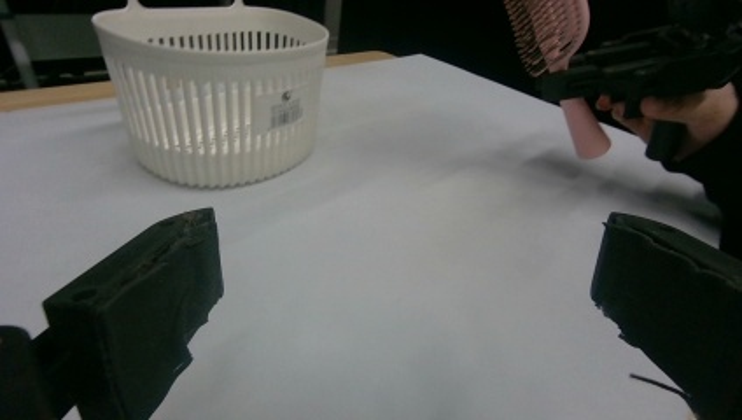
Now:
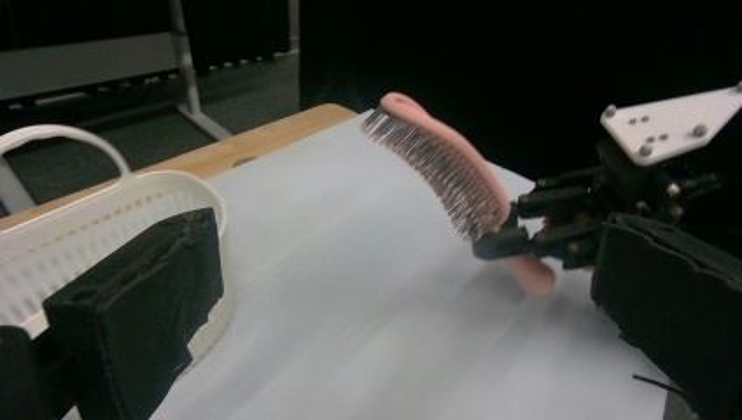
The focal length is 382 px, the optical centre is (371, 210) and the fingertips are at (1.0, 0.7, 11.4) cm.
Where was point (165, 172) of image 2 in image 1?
[271, 11]
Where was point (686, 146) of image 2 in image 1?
out of view
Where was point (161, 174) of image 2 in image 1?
[268, 12]
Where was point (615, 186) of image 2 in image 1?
[683, 29]
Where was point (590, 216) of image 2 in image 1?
[655, 57]
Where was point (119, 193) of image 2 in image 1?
[231, 17]
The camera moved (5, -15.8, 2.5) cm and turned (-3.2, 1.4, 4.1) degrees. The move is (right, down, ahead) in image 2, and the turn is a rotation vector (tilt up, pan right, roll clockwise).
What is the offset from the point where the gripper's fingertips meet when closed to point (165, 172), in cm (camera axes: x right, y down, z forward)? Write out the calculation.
Match in image 1: (271, 11)
Lens distortion: small
Without the rotation = (271, 11) rotated by (3.2, -1.4, -4.1) degrees = (242, -10)
Shift in y = -10 − 172 = -182 px
Pixels from centre = -10 − 210 = -220 px
Depth = (focal length × move down − pixels from centre × move ahead) ÷ shift = (382 × (-15.8) − (-220) × 2.5) ÷ (-182) = (-6035.6 − (-550)) ÷ (-182) = -5485.6 ÷ (-182) = 30.1 cm
Right of the camera = (x − centre x) × depth ÷ focal length = (165 − 371) × 30.1 ÷ 382 = -16.2 cm
Down from the camera = (y − centre y) × depth ÷ focal length = (172 − 210) × 30.1 ÷ 382 = -3.0 cm
Offset = (right, down, depth) − fingertips = (-16.2, -3.0, 30.1) − (1.0, 0.7, 11.4) = (-17.2, -3.7, 18.7) cm
If I closed now, would that point be between the fingertips? no
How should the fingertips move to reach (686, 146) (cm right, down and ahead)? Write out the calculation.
Match in image 1: out of view, so can't triangulate
Depth by eye ≈ 22.1 cm
Right of the camera ≈ 18.5 cm
Down from the camera ≈ -3.8 cm
Offset = (right, down, depth) − fingertips = (18.5, -3.8, 22.1) − (1.0, 0.7, 11.4) = (17.5, -4.5, 10.7) cm
If I closed now, would that point be between the fingertips? no
